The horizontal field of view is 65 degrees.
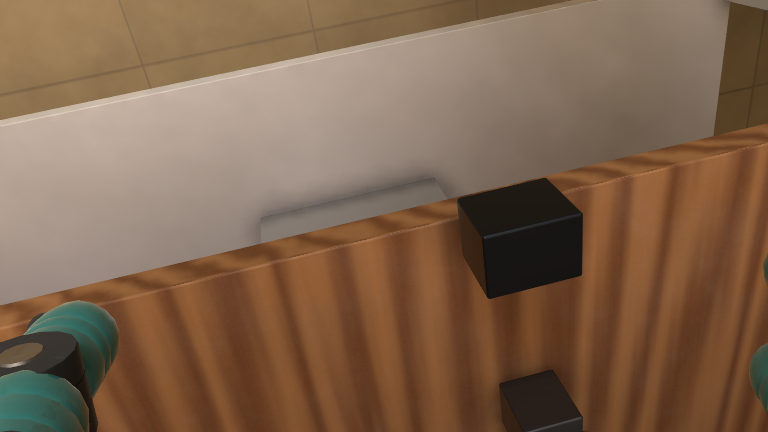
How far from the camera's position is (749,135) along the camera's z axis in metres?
0.454

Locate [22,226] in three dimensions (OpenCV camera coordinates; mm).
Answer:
(-518, 15, 865)

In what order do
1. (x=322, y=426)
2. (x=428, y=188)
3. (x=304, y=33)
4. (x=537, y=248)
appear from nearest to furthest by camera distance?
(x=537, y=248)
(x=322, y=426)
(x=428, y=188)
(x=304, y=33)

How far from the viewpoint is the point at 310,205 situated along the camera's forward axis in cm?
93.9

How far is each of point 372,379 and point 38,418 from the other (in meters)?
0.397

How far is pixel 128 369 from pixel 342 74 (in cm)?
54.1

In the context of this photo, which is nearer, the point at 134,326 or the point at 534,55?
the point at 134,326

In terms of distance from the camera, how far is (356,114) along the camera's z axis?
884 millimetres

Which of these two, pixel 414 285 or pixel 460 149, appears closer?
pixel 414 285

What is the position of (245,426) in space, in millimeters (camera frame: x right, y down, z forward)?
(-108, 164, 470)

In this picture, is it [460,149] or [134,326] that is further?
[460,149]

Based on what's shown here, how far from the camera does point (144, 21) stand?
3.624ft

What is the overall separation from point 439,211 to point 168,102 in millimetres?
538

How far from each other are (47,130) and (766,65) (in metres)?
1.490

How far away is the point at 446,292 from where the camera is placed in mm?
446

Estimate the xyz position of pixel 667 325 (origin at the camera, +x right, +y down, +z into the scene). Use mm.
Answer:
(239, 92, 510)

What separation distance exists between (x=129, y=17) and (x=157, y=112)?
380 millimetres

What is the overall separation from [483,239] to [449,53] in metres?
0.589

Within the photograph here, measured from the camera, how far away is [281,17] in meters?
1.148

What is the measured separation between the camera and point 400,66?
2.831 feet

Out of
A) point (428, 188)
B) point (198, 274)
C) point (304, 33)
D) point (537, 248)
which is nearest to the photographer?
point (537, 248)

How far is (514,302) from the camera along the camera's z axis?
464 millimetres

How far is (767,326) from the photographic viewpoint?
53.5 cm
